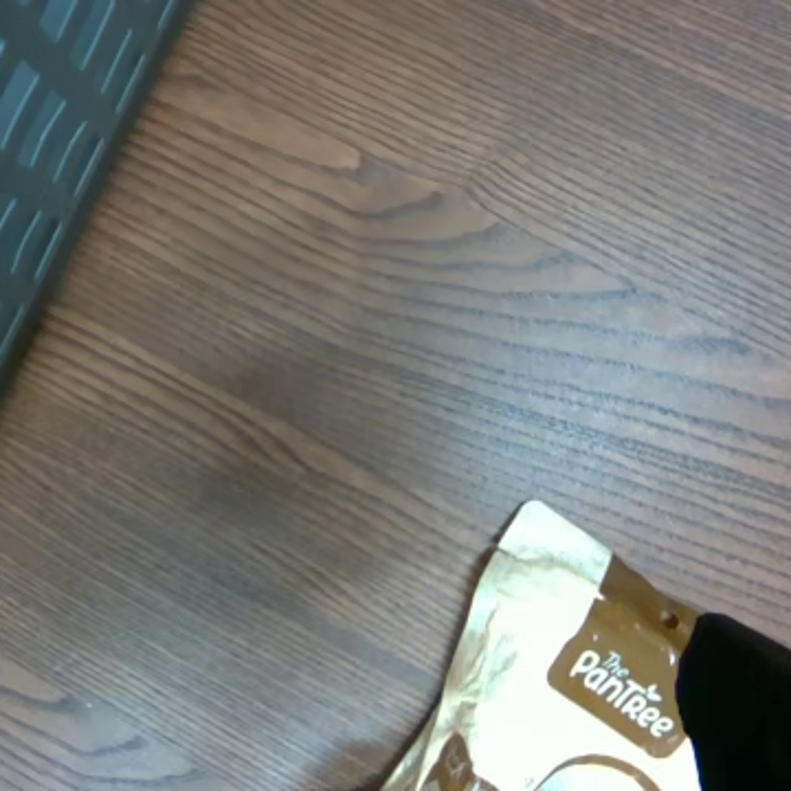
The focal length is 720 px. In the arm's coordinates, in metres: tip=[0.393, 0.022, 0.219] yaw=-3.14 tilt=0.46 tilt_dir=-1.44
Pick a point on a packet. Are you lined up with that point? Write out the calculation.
Packet: at (552, 721)
Where the gripper would land: (355, 474)
Gap right in the picture ~ 0.083 m
Gap up in the picture ~ -0.100 m
Picture right, in the arm's axes = (cos(yaw), sin(yaw)) = (cos(-3.14), sin(-3.14)) = (-1.000, -0.002)
Picture up, in the arm's axes = (-sin(yaw), cos(yaw)) = (0.002, -1.000)
Move = gap right * picture right + gap up * picture up = 0.083 * (-1.000, -0.002) + (-0.100) * (0.002, -1.000) = (-0.083, 0.100) m
New position = tip + move = (0.393, 0.022) + (-0.083, 0.100) = (0.310, 0.122) m
Distance to move = sqrt((-0.083)**2 + 0.100**2) = 0.130 m
Lined up (within 0.02 m)? 0.130 >= 0.02, so no
